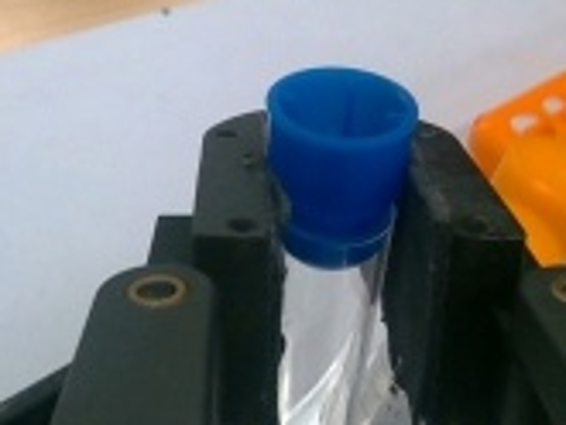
* **the spot at (166, 299) camera range:** 0.074 meters
* **the spot at (495, 289) depth from viewpoint:** 0.083 meters
* **the spot at (39, 341) depth (from camera):** 0.238 meters
* **line length the blue-capped tube located at (341, 207) to the spot at (39, 341):** 0.171 meters
* **less depth (the blue-capped tube located at (341, 207) vs the spot at (499, 42)):** the blue-capped tube located at (341, 207)
